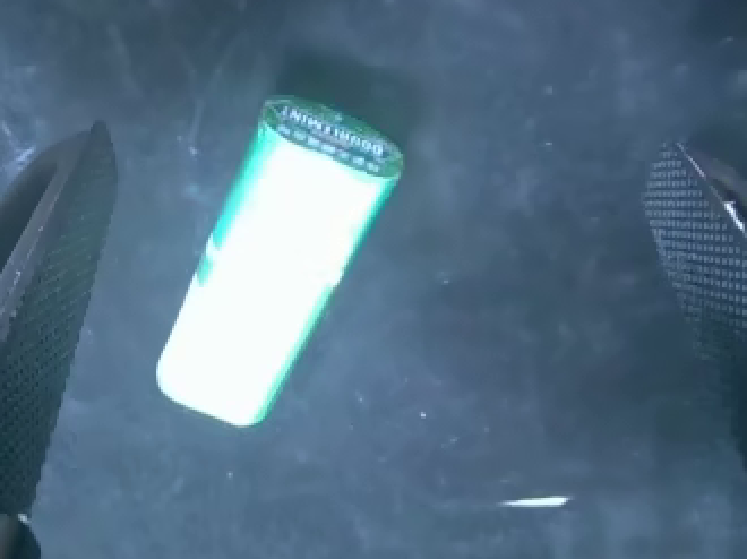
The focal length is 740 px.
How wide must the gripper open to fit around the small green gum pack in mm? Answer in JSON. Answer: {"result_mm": 30}
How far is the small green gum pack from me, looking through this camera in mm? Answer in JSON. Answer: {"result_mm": 158}
